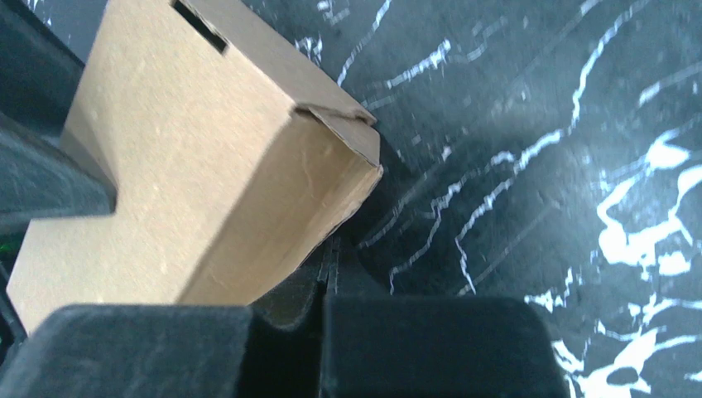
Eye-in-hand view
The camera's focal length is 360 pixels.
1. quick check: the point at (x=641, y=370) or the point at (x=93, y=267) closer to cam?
the point at (x=641, y=370)
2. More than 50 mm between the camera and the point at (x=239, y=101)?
yes
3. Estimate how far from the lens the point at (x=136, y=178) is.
approx. 126 mm
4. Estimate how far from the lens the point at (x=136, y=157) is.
approx. 125 mm
